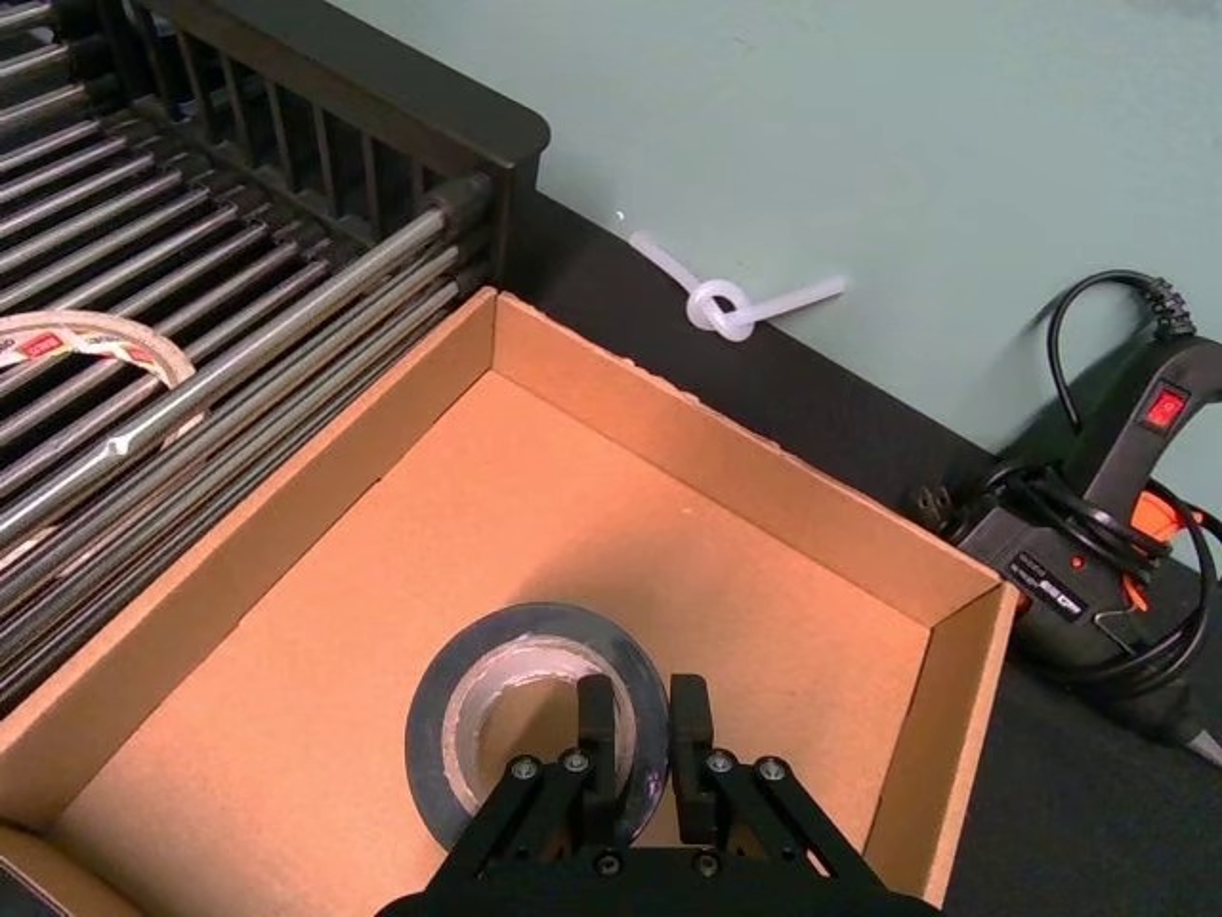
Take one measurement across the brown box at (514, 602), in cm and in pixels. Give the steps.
Actual size: about 23.9 cm
Edge pixels: (134, 602), (1012, 602)
Size in pixels = 1012 - 134 = 878 px
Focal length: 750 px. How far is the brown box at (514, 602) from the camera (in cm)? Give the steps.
Depth = focal length * actual size / size in pixels = 750 * 23.9 / 878 = 20.4 cm
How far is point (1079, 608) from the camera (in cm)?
23.5
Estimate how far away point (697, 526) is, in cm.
26.9
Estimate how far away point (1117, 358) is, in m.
0.254
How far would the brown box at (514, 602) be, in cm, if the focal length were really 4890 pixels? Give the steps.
Depth = focal length * actual size / size in pixels = 4890 * 23.9 / 878 = 133.1 cm
